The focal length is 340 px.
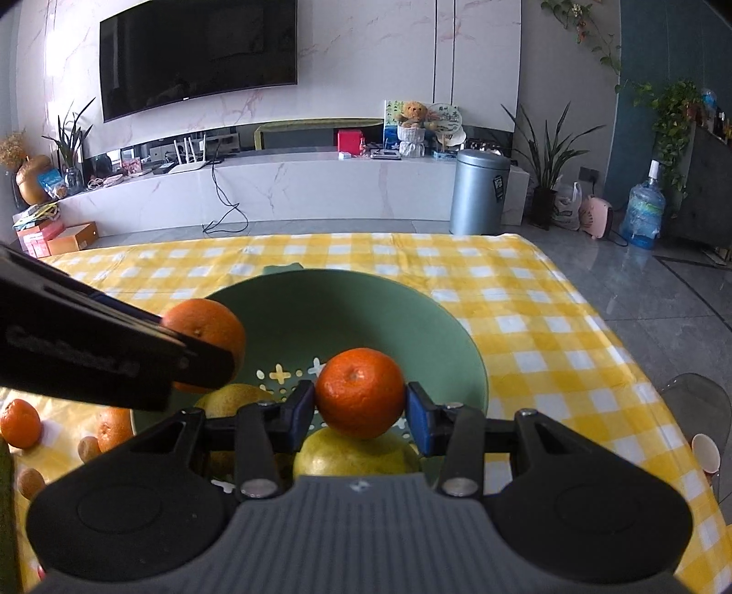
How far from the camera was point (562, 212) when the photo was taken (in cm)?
167.9

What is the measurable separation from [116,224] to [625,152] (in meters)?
3.289

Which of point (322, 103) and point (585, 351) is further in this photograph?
point (322, 103)

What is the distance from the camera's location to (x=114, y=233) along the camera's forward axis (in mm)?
1634

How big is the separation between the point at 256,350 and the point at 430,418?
184 mm

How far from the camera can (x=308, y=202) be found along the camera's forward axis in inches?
64.48

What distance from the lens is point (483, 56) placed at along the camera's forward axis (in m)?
1.402

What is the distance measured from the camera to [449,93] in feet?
5.059

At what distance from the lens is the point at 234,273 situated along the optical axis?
0.420m

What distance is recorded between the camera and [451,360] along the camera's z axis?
208 mm

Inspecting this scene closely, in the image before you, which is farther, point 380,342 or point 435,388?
point 380,342

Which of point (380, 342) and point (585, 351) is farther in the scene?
point (585, 351)

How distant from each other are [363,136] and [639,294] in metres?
1.606

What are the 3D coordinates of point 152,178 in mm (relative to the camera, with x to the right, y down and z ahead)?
(-1112, -689, 1492)

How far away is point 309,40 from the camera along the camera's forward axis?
1.352 meters

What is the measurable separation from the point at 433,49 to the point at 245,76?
981 millimetres

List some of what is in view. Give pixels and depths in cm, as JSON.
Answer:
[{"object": "yellow checked tablecloth", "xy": [526, 320], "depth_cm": 34.2}]

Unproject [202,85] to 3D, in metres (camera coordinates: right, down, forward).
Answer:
(-0.830, -1.167, 1.381)
